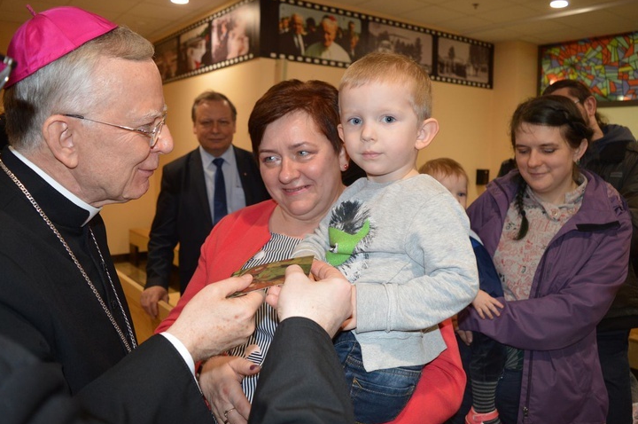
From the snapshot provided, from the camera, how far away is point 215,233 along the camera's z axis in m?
2.05

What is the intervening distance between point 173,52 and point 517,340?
8.24 m

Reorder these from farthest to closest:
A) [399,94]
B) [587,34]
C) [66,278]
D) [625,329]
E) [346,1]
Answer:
[587,34], [346,1], [625,329], [399,94], [66,278]

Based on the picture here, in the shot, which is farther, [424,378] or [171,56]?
[171,56]

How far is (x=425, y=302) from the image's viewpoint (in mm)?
1283

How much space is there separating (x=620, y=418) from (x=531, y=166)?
129 centimetres

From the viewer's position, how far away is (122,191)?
145 cm

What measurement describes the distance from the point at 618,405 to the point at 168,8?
7.40 m

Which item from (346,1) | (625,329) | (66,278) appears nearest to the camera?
(66,278)

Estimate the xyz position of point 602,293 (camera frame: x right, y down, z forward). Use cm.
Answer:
(120, 34, 205)

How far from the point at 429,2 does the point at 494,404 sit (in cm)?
598

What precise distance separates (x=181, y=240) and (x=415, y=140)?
8.99 feet

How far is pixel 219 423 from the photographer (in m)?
1.55

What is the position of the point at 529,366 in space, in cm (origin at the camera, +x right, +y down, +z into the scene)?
(93, 68, 213)

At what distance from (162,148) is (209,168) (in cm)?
267

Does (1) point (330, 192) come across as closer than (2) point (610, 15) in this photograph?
Yes

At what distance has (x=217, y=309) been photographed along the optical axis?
44.7 inches

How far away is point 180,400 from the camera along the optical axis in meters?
1.08

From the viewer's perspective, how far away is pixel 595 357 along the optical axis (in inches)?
85.9

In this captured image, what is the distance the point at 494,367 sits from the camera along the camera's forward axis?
7.20 ft

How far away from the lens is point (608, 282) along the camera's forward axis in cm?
206

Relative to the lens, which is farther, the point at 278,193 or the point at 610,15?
the point at 610,15

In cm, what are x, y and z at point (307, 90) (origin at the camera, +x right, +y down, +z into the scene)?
(-5, -47, 186)
